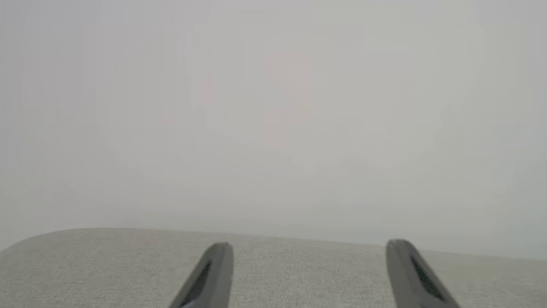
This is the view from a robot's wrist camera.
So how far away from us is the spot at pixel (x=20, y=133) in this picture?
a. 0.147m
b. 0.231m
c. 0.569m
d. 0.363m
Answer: c. 0.569m
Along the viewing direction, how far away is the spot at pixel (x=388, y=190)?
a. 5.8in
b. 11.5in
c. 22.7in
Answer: c. 22.7in
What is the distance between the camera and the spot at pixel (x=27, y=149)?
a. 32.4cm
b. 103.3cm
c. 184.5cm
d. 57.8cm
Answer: d. 57.8cm
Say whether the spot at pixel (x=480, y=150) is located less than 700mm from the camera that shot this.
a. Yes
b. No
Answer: a. Yes
